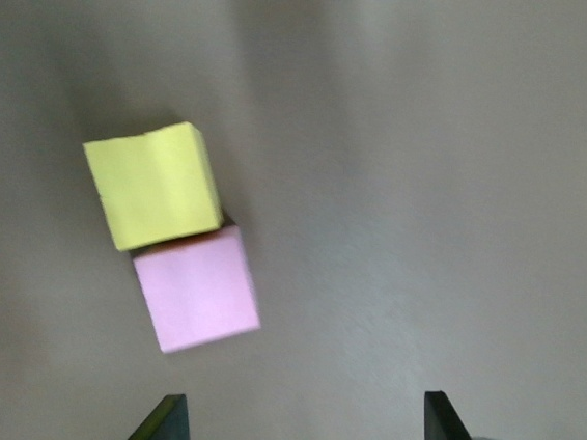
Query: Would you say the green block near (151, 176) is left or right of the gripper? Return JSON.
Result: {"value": "left"}
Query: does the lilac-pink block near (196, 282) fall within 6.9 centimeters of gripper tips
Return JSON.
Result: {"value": false}
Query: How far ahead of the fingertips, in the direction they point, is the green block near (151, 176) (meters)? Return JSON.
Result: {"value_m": 0.074}
